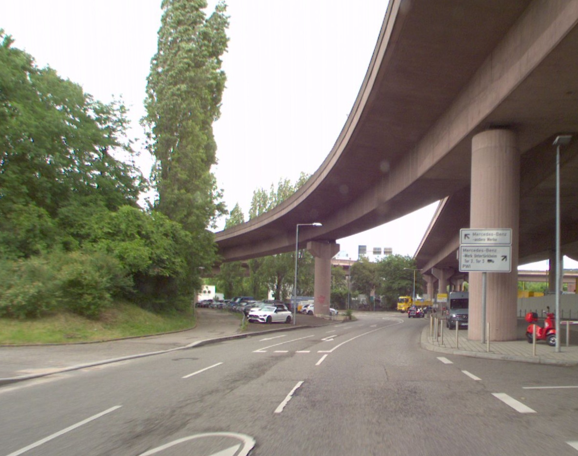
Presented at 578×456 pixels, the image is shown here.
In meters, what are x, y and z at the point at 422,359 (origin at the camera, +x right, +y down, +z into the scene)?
(3.93, 3.77, 13.03)

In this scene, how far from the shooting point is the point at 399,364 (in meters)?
12.0

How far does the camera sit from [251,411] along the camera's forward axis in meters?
6.89

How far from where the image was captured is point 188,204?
34.5 m

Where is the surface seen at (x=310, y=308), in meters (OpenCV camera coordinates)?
(3.17, 10.71, 62.99)

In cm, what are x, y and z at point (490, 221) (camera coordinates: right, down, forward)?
(817, -33, 1827)

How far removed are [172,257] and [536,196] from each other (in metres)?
24.8

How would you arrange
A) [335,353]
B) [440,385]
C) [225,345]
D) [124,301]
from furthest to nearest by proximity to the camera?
[124,301] > [225,345] > [335,353] > [440,385]

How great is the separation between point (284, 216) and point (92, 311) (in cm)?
3562

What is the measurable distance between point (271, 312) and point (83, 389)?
2925 cm

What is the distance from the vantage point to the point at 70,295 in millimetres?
22380

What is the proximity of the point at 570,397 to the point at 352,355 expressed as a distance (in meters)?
8.19

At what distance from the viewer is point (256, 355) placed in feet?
51.5

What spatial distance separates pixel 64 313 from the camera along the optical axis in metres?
21.9

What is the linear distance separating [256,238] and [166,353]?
55.7 meters

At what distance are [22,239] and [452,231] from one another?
55.0 meters

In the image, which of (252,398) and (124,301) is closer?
(252,398)

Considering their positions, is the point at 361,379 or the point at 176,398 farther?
the point at 361,379

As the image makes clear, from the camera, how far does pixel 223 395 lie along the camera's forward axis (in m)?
8.28

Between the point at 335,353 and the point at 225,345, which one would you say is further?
the point at 225,345

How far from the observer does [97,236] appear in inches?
1094

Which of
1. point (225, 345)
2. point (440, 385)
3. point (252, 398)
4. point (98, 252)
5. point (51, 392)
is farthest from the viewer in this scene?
point (98, 252)

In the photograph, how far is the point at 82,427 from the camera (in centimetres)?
630
